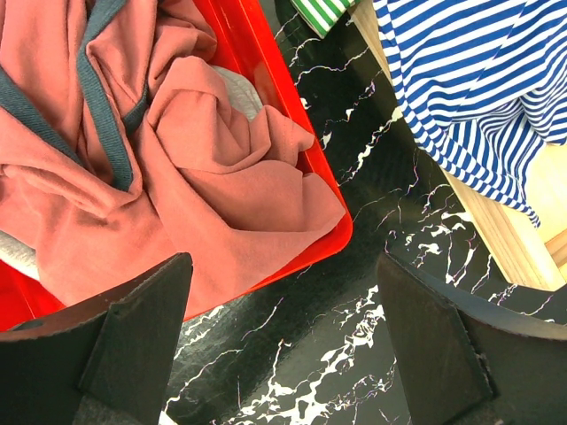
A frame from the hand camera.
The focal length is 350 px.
Question: Check whether the distance from the camera to the spot at pixel x=451, y=311 exceeds 7.9 inches. Write 1 for yes and 0 for no.
Answer: 0

Question: Could you estimate how far the spot at pixel x=127, y=121 is from the camera, in inches? Use a full sentence.
Answer: In this image, the depth of the spot at pixel x=127, y=121 is roughly 8.3 inches.

Question: Camera distance of the spot at pixel x=311, y=258, in inches? Use a full sentence.
Answer: The distance between the lens and the spot at pixel x=311, y=258 is 9.7 inches.

Question: Give an estimate of the distance between the spot at pixel x=311, y=258 and the spot at pixel x=61, y=34. Report lengths in inches. Use a full sentence.
Answer: The vector from the spot at pixel x=311, y=258 to the spot at pixel x=61, y=34 has a length of 8.2 inches.

Question: Which is the far one, the spot at pixel x=415, y=391 or the spot at pixel x=75, y=336? Use a full sentence.
Answer: Between the spot at pixel x=415, y=391 and the spot at pixel x=75, y=336, the object deeper in the scene is the spot at pixel x=415, y=391.

